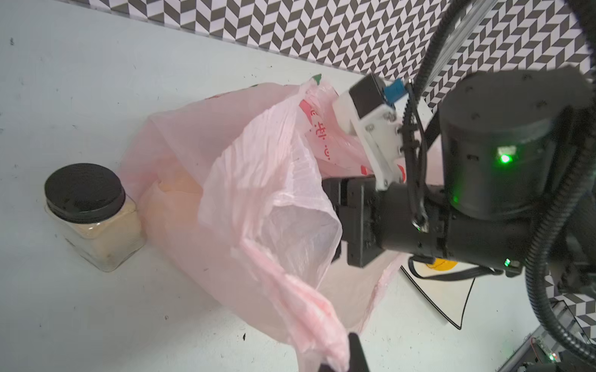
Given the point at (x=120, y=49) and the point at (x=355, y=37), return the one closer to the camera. The point at (x=120, y=49) is closer to the camera.
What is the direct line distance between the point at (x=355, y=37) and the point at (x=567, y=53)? Looks like 49.0 centimetres.
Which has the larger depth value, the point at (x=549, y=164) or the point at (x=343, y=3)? The point at (x=343, y=3), it's more distant.
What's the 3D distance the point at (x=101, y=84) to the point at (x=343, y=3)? 47.9 centimetres or so.
